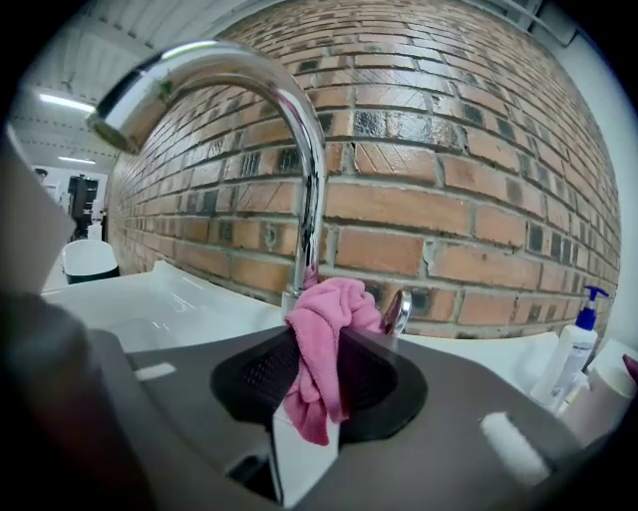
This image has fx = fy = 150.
(1) How far back from the lens is the chrome arched faucet @ (x=307, y=150)? No need to be exact.
Solution: about 10 cm
(2) For point (x=197, y=224) and the bunched pink cloth @ (x=328, y=311), whose distance to the camera is larger?
Solution: point (x=197, y=224)
(3) Let me know the depth of point (x=287, y=227). No need to be exact.
Solution: about 22 cm
(4) I'd like to know how much farther point (x=281, y=239) is than point (x=293, y=363) from where the camera is. No need to be exact.
Solution: about 13 cm
(5) what depth is point (x=215, y=218) at
No need to be exact.
Solution: about 26 cm
